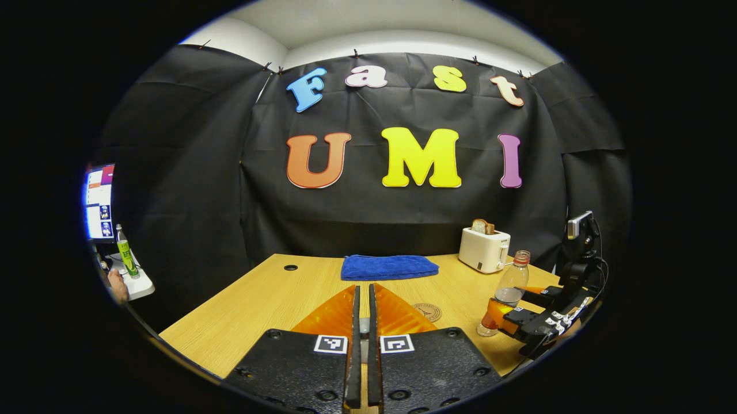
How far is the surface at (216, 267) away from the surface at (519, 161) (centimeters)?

Approximately 152.1 cm.

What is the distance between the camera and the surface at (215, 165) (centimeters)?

Approximately 60.0 cm.

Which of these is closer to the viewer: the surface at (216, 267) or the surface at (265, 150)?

The surface at (216, 267).

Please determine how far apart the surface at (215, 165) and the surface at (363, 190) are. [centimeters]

Approximately 70.1 cm.

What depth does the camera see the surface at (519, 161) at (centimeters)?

Approximately 62.0 cm.

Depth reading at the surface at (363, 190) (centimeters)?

Approximately 73.4 cm.

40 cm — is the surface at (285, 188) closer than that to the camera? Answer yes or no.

No.

